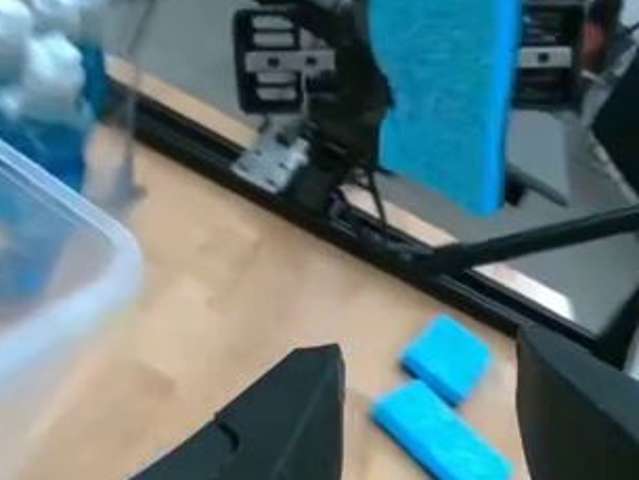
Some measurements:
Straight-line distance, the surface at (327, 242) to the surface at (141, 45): 2734 millimetres.
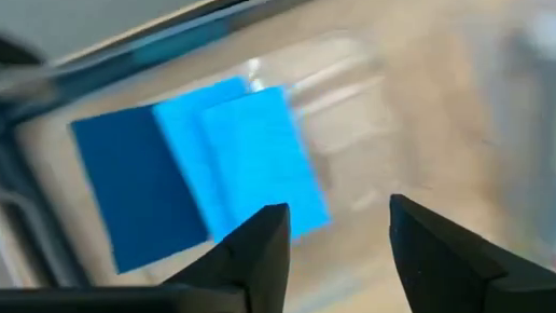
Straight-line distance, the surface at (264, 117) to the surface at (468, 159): 168 millimetres.
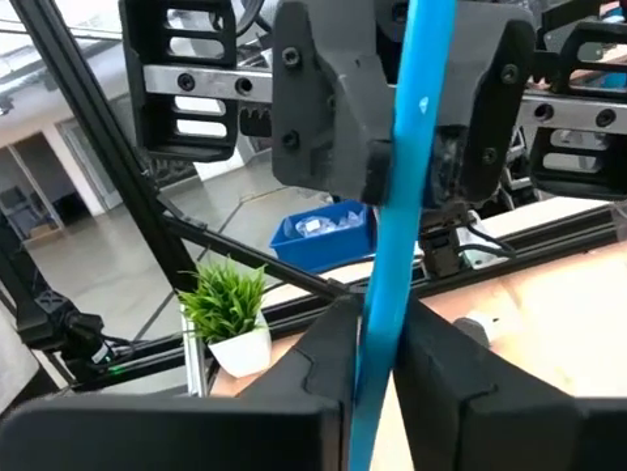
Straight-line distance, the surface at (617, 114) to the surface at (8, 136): 5792 millimetres.
